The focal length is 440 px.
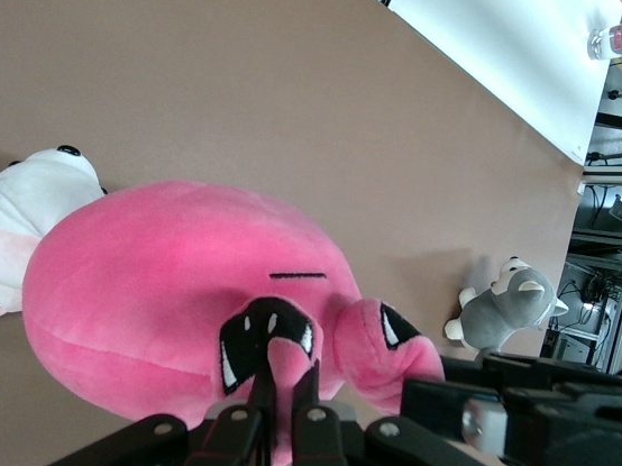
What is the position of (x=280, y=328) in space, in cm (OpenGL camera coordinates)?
(-1.1, -3.4, -15.4)

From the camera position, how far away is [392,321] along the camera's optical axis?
0.185 m

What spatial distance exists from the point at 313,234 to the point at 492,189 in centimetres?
75.3

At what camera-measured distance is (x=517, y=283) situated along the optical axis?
75.2 cm

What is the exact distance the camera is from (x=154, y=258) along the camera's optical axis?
18.0cm

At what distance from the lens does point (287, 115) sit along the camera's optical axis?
0.581 meters

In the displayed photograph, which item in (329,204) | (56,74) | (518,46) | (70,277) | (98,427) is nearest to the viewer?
(70,277)

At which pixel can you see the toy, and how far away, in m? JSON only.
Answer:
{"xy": [177, 274], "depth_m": 0.180}

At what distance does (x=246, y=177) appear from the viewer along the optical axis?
0.559m

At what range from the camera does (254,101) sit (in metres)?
0.551

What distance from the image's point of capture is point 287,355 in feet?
0.474

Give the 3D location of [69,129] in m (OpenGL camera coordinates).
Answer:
(-0.245, 0.104, -0.440)

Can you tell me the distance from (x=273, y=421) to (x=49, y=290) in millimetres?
109

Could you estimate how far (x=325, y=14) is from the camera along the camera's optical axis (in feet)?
1.954

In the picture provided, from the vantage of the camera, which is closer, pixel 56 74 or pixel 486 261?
pixel 56 74

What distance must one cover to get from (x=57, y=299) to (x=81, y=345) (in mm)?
21

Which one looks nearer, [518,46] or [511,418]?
[511,418]

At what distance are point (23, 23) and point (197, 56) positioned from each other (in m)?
0.168
